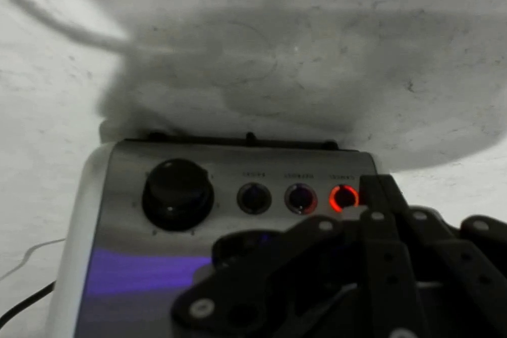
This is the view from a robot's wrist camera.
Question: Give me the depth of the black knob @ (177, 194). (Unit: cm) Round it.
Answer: Its depth is about 16 centimetres.

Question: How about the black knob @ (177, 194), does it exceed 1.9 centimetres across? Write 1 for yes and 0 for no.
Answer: 1

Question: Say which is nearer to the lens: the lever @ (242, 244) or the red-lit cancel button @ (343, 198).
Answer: It's the lever.

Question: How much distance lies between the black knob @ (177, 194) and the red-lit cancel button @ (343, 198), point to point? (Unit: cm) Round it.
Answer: Close to 8 centimetres.

